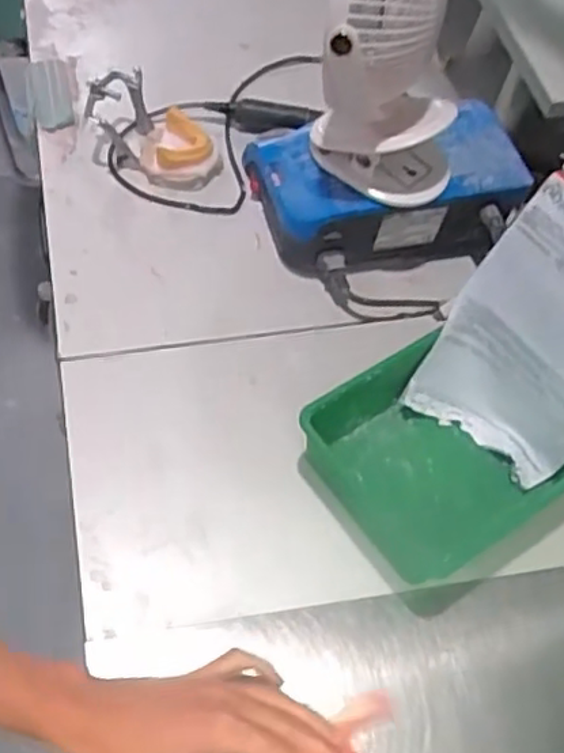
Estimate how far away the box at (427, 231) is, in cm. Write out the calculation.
Opposite edges: (263, 215), (530, 170)
True size ≈ 24.9 cm
Apparent size = √((530 - 263)² + (215 - 170)²) = 271 px
Focal length ≈ 770 px
Distance from the camera = focal length · true size / apparent size = 770 · 24.9 / 271 = 70.7 cm
